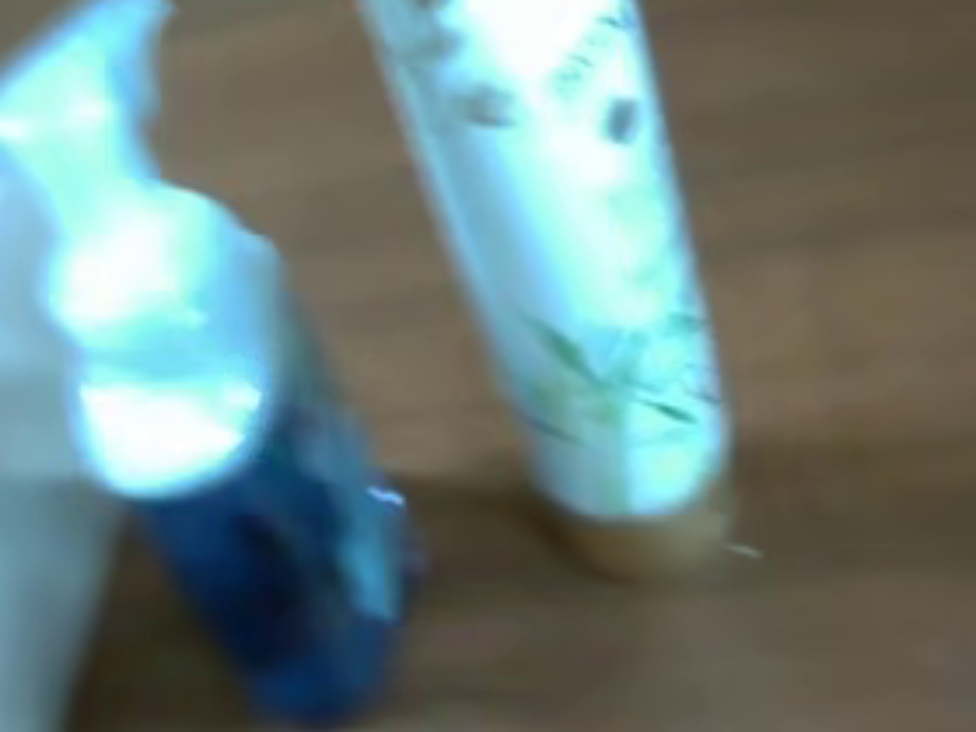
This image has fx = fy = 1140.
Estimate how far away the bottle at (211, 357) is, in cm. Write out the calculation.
Physical size ≈ 5.0 cm
Opposite edges: (79, 420), (301, 315)
Size in the image = √((301 - 79)² + (420 - 315)²) = 246 px
Depth = focal length × physical size / size in the image = 1140 × 5.0 / 246 = 23.2 cm
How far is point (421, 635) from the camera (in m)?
0.299
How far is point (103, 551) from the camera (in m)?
0.339
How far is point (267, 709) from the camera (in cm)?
29.0
